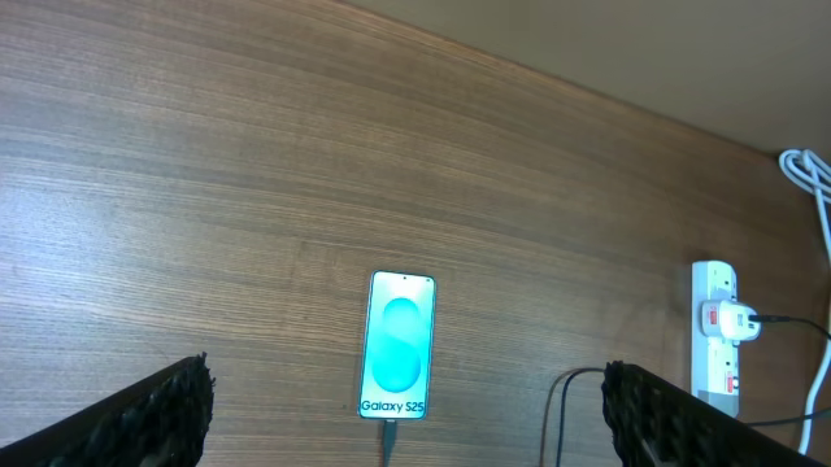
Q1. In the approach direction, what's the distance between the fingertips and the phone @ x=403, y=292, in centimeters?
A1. Close to 30 cm.

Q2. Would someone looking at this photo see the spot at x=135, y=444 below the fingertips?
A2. Yes.

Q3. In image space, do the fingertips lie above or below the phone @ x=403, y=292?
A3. The fingertips appear below the phone @ x=403, y=292 in the image.

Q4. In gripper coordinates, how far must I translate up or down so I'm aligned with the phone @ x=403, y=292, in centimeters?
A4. The gripper should go 18 cm down.

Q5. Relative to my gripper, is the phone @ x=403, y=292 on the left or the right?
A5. For the phone @ x=403, y=292, it's left.

